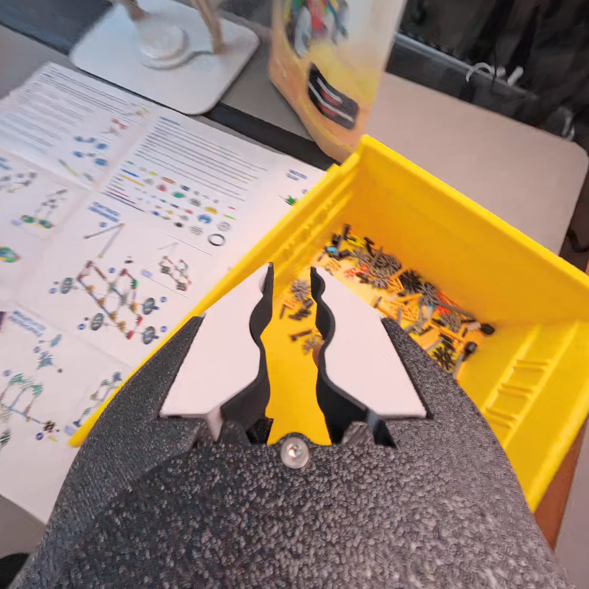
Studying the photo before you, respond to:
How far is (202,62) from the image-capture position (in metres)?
0.340

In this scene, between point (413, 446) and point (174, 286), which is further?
point (174, 286)

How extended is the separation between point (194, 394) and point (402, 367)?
6.1cm

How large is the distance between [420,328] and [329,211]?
0.477 feet

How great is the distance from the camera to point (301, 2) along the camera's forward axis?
0.220 metres

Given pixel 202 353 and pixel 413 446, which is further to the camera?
pixel 202 353

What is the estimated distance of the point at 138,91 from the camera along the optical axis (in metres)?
0.330

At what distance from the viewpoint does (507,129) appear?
308 millimetres

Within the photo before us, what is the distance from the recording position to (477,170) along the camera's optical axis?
295 millimetres

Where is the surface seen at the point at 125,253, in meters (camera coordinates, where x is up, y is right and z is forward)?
(0.046, -0.190, 0.276)

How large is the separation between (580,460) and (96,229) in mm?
480

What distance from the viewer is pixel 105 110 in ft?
1.066

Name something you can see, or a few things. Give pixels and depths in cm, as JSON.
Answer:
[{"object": "yellow parts bin", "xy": [446, 223], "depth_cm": 19.3}]

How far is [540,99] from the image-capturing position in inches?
44.89

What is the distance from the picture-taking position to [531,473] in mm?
137

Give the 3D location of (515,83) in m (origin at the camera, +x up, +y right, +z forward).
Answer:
(0.996, 1.046, 1.167)

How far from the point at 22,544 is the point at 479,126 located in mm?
642

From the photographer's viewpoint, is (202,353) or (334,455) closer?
(334,455)
